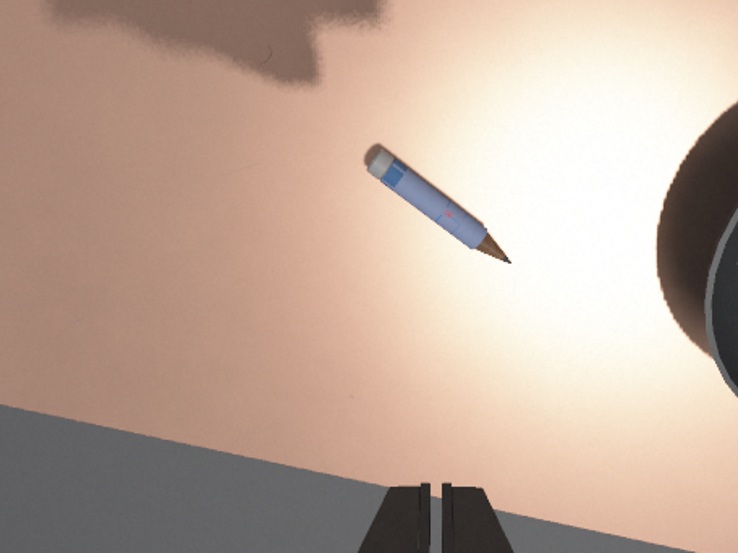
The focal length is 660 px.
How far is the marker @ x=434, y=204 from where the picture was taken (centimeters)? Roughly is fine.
Estimated at 32 cm.
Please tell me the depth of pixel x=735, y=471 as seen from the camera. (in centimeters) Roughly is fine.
37 cm or so.
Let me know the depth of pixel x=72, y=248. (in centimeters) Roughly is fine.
37 cm or so.
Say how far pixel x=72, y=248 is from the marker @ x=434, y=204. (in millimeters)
197 mm
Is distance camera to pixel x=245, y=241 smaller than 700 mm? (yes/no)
Yes
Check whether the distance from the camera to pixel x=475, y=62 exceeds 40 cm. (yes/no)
No
